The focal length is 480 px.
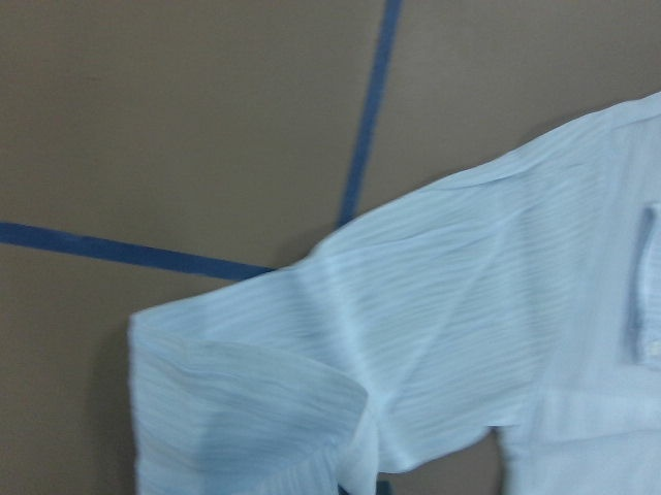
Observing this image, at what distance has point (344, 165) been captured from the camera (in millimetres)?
280

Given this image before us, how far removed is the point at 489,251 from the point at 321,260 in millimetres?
114

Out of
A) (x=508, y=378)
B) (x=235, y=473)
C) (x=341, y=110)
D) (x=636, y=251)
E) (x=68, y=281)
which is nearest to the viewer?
(x=68, y=281)

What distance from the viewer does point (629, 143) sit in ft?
1.142

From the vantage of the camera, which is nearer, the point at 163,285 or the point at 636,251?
the point at 163,285

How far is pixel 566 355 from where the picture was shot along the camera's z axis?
0.329 m

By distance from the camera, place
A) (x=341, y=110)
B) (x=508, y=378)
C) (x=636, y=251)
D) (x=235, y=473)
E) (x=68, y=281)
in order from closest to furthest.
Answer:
1. (x=68, y=281)
2. (x=235, y=473)
3. (x=341, y=110)
4. (x=508, y=378)
5. (x=636, y=251)

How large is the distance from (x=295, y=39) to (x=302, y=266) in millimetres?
127

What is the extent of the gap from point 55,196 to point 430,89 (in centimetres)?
21.8

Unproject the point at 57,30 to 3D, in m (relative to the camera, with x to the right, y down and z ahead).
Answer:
(-0.131, -0.105, 0.228)

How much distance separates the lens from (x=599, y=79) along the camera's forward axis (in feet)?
1.134

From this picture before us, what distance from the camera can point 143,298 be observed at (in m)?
0.244

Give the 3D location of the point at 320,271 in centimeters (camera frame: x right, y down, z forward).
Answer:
(-0.6, 1.2, 27.0)

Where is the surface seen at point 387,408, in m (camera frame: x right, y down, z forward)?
(0.033, 0.094, 0.283)

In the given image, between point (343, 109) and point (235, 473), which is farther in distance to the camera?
point (343, 109)

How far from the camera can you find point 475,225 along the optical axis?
30.7cm

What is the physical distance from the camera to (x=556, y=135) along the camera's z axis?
33.1 centimetres

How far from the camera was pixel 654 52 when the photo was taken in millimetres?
364

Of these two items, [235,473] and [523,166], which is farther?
[523,166]

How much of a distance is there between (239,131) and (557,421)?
28.0 cm

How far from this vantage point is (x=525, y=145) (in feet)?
1.058

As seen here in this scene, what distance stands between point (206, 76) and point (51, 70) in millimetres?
72

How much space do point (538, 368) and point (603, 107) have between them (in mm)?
194
